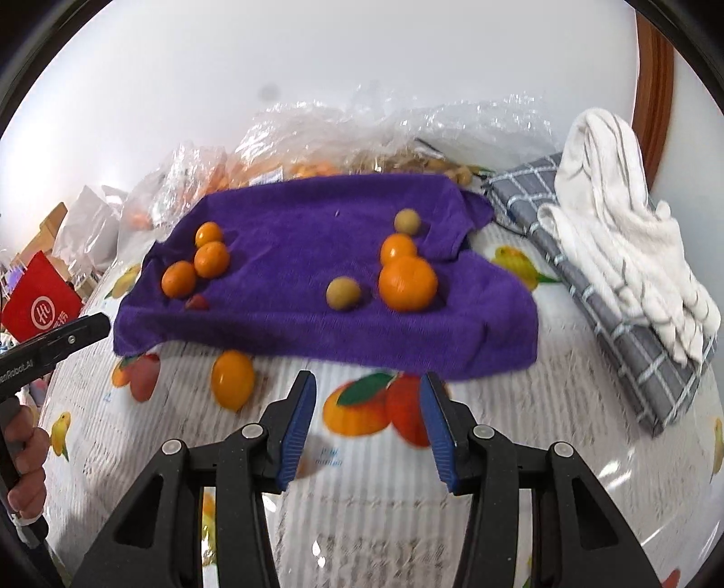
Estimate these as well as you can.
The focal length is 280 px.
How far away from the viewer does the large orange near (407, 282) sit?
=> 7.4 inches
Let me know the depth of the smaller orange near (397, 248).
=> 8.6 inches
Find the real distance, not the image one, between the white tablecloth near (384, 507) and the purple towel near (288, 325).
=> 5.0 inches
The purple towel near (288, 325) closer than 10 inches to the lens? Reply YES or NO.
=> YES
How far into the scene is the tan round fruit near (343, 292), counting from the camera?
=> 8.1 inches
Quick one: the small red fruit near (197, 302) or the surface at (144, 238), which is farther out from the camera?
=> the surface at (144, 238)
